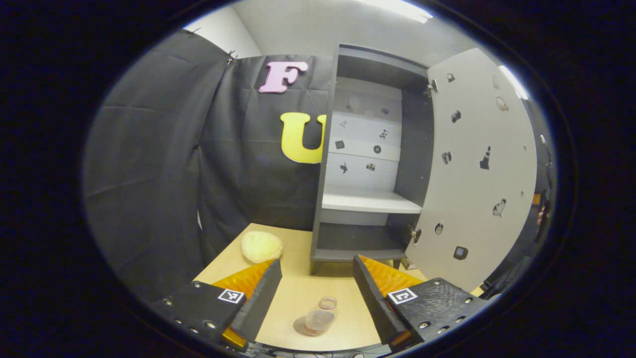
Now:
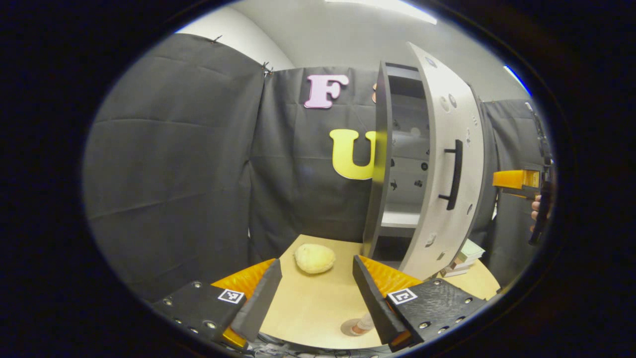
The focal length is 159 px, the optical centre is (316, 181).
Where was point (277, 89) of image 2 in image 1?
[235, 75]
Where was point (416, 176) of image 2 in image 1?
[368, 159]
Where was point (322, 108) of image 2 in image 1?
[276, 93]
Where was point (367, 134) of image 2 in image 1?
[319, 117]
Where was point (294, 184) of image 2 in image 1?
[242, 169]
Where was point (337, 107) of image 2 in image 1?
[291, 91]
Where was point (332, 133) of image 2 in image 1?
[283, 116]
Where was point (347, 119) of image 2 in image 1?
[299, 102]
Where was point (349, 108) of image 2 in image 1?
[304, 92]
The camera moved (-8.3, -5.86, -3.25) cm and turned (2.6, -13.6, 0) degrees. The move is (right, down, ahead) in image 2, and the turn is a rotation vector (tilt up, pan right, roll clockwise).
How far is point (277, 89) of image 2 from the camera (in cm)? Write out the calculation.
Match in image 1: (235, 75)
Lens distortion: too large to triangulate
Estimated depth ≈ 96.3 cm
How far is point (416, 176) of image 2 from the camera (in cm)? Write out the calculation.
Match in image 1: (368, 159)
Lens distortion: too large to triangulate
Estimated depth ≈ 65.4 cm
